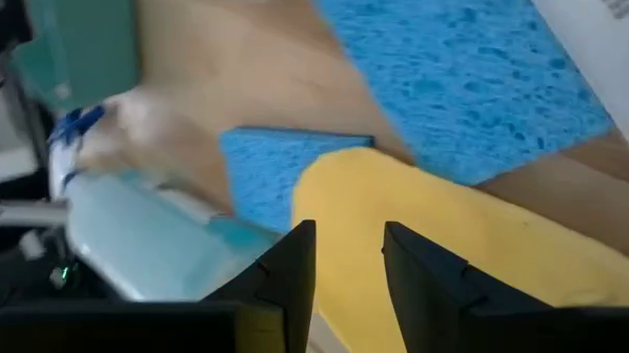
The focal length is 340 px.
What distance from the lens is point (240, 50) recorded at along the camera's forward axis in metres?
0.20

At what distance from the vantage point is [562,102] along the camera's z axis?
106mm

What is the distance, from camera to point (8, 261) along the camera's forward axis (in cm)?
58.1

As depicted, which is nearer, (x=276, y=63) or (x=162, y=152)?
(x=276, y=63)

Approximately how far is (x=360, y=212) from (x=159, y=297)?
13.4 centimetres

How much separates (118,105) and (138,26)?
0.10 m

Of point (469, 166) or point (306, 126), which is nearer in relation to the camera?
point (469, 166)

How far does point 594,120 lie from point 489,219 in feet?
0.17

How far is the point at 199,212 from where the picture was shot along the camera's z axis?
9.31 inches

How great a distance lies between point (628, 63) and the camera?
0.09 meters

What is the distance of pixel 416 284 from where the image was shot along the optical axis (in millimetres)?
77

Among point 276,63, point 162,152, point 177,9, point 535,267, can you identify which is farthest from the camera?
point 162,152

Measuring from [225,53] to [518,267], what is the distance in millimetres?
194

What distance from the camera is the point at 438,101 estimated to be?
131 millimetres

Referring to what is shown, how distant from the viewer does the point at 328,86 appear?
0.18 meters

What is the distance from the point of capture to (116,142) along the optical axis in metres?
0.37

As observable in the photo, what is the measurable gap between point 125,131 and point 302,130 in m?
0.23

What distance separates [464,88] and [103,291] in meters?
0.75

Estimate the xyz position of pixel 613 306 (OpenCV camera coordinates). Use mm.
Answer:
(99, 43, 111)

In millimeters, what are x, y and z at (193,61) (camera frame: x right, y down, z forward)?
(-84, -80, 237)

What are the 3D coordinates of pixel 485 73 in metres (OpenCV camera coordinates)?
(0.059, -0.036, 0.117)

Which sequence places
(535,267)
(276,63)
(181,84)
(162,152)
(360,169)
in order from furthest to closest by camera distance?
(162,152) > (181,84) > (276,63) > (360,169) > (535,267)

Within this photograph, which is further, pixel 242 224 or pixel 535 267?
pixel 242 224
